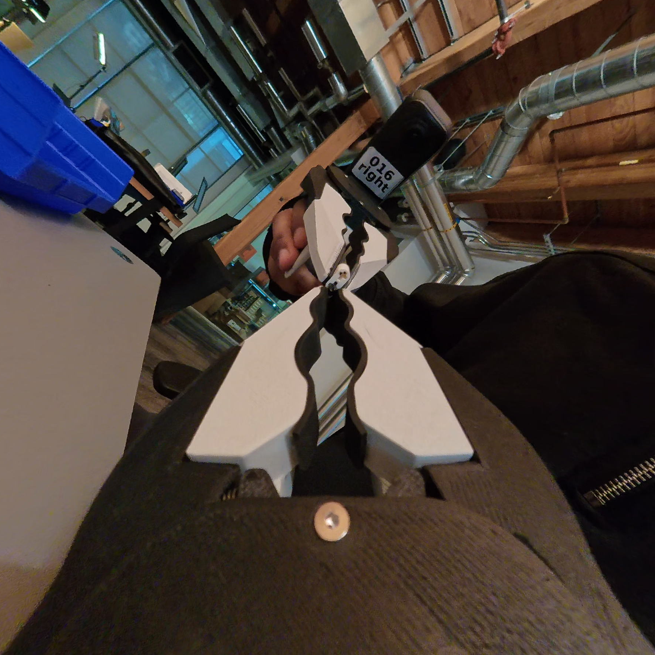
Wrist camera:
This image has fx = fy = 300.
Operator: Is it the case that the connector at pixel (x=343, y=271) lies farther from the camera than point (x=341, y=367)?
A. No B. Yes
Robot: A. No
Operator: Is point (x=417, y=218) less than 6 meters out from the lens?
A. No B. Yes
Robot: B. Yes
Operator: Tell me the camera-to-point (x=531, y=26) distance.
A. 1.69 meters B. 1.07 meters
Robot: A. 1.69 meters
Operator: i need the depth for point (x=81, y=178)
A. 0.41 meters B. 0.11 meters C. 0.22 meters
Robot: A. 0.41 meters
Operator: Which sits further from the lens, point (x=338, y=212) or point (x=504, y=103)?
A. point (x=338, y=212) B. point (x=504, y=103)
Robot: B. point (x=504, y=103)
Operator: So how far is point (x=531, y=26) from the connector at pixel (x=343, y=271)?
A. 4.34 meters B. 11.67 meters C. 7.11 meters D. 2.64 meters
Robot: D. 2.64 meters
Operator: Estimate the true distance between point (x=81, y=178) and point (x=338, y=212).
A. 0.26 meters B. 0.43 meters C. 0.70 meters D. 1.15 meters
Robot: B. 0.43 meters
